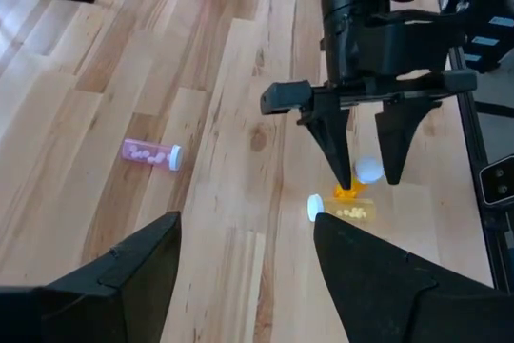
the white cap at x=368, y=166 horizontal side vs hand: right
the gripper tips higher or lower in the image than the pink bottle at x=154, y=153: lower
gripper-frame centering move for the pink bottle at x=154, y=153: 9.0 cm to the left, 4.0 cm down
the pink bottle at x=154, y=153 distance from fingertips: 25.3 cm
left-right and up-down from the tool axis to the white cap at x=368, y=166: 12.1 cm to the right, 3.4 cm down
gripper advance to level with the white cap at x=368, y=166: 17.2 cm
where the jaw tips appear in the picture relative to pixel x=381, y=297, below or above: above
